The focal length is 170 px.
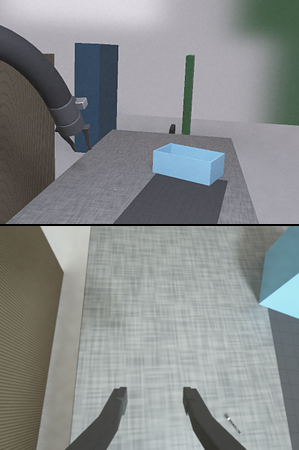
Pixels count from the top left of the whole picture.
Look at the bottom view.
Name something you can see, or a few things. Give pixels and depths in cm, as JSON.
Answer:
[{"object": "bolt", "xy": [233, 424], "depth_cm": 21.5}]

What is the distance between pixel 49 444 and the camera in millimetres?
711

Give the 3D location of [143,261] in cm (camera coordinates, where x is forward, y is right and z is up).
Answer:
(29.8, -1.0, 13.3)

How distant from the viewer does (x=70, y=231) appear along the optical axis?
3.718 feet

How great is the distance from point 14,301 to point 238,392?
27.42 inches

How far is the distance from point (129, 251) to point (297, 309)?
0.292 metres

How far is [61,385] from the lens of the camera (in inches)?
31.32

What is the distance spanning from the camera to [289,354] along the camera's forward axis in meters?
0.262

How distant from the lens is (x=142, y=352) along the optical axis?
0.240 metres

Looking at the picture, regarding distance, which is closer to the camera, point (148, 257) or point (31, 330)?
point (148, 257)

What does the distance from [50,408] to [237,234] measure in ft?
2.964

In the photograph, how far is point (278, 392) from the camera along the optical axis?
0.239 m

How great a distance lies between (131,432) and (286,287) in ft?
0.941

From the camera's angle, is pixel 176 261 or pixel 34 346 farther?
pixel 34 346

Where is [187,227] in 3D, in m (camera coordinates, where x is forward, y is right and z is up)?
(0.340, 0.074, 0.218)

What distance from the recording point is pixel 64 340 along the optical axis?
871mm

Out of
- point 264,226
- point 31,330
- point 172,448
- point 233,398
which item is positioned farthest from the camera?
point 31,330

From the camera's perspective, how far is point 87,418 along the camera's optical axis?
204 mm
